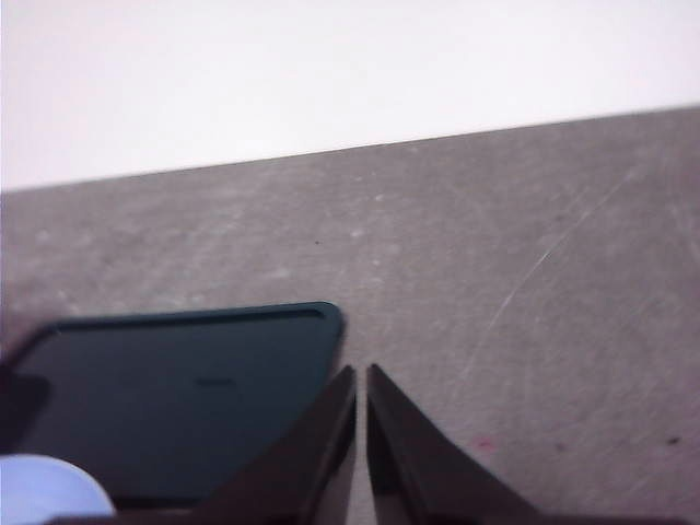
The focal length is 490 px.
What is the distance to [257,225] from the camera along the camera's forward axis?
54.9 cm

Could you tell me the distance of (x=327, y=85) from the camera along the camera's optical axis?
0.70 metres

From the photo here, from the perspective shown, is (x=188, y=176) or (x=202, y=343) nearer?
(x=202, y=343)

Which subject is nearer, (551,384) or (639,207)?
(551,384)

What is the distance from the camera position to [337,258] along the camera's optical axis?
0.46m

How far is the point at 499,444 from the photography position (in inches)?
10.19

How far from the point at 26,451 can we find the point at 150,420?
7.5 centimetres

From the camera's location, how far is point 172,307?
0.42 metres

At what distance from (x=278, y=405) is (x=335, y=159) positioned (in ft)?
1.56

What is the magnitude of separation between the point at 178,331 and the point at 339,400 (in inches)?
12.19

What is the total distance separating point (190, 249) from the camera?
0.52 metres

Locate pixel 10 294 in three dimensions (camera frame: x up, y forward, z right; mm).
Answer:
(-33, 496, -349)

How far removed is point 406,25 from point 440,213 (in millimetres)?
297

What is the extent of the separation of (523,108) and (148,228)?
0.52 meters

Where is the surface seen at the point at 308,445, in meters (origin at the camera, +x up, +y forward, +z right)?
(-0.031, 0.083, -0.008)

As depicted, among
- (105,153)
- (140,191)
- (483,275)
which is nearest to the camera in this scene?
(483,275)

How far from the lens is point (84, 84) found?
29.06 inches

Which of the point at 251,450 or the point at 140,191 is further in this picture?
the point at 140,191

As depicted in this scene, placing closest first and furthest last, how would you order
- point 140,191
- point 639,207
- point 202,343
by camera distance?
point 202,343 → point 639,207 → point 140,191

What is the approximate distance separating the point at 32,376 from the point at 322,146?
496 millimetres

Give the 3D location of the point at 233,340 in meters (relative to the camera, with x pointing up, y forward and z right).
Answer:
(-0.058, 0.359, -0.091)

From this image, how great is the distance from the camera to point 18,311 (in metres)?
0.46

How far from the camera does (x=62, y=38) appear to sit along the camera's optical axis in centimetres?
70.7
